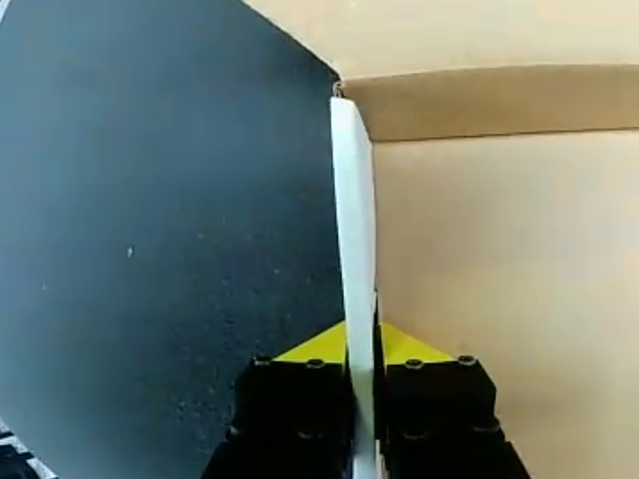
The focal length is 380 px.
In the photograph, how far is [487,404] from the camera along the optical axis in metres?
0.064

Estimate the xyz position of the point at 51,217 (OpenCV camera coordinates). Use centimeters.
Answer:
(-17.0, -0.7, 19.5)

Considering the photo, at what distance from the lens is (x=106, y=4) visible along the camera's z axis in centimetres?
20.0

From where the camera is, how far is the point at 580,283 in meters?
0.092

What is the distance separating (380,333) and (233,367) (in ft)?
0.231

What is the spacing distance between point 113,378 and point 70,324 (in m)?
0.046

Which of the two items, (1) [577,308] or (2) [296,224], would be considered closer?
(1) [577,308]

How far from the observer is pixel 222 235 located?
14.2cm

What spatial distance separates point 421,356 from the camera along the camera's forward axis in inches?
3.20

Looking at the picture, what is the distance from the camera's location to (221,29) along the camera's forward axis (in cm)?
15.2

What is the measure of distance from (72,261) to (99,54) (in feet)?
0.422

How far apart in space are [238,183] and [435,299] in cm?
8.2

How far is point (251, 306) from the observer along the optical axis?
0.135m

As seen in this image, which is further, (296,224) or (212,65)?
(212,65)

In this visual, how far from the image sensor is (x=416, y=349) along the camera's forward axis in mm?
85

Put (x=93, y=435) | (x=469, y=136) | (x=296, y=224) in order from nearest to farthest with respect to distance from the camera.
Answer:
(x=469, y=136) → (x=296, y=224) → (x=93, y=435)

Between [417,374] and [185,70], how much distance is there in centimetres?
15.9

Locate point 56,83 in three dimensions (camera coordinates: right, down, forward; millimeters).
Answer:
(-200, -104, 213)

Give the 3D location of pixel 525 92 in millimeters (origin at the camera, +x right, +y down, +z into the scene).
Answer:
(52, -36, 80)

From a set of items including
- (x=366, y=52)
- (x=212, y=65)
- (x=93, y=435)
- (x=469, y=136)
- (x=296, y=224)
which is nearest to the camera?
(x=366, y=52)

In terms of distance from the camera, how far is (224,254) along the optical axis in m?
0.141

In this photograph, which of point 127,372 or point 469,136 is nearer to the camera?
point 469,136

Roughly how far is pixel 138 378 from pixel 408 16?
0.586ft
